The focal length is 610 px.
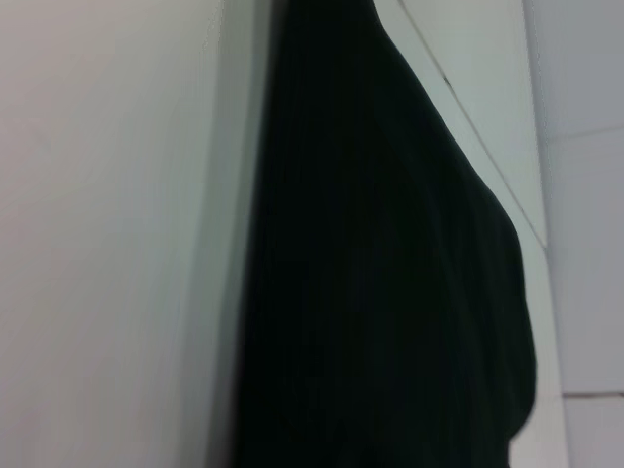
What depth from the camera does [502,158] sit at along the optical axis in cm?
64.5

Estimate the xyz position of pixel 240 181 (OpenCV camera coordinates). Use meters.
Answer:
(-0.024, -0.018, 0.205)

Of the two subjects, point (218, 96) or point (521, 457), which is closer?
point (218, 96)

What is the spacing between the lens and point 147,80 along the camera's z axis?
6.75 inches

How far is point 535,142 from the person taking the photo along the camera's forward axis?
878mm

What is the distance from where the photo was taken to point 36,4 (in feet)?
0.464

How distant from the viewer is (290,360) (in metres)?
0.215

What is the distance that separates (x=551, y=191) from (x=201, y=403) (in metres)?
0.789

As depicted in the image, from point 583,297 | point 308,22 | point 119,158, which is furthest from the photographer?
point 583,297

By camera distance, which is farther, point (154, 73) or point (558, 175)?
point (558, 175)

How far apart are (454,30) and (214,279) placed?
1.373 ft

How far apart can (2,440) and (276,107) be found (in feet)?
0.500

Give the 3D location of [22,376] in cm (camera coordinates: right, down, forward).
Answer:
(-5.8, 2.9, 12.4)

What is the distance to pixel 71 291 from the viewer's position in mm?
138

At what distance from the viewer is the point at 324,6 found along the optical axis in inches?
11.35

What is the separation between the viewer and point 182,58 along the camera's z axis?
18.7cm

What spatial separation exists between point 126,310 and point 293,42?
0.148 metres

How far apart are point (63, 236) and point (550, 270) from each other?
2.588ft

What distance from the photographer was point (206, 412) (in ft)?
0.564

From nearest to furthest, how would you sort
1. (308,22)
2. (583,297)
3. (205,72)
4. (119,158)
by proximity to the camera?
1. (119,158)
2. (205,72)
3. (308,22)
4. (583,297)

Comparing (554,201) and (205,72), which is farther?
(554,201)

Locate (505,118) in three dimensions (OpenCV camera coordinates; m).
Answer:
(0.213, -0.128, 0.690)

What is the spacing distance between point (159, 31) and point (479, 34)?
512 millimetres
